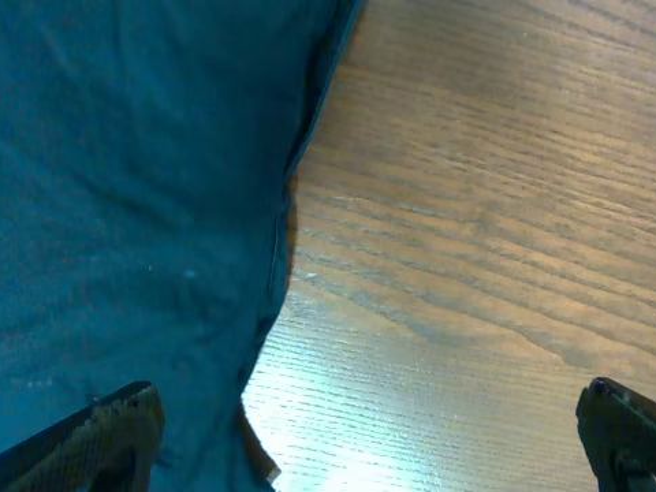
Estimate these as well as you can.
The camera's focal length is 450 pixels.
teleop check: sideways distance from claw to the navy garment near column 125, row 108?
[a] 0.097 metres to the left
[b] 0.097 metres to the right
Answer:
a
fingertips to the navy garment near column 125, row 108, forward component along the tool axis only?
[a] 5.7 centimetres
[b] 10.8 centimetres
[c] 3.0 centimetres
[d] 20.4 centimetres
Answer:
b
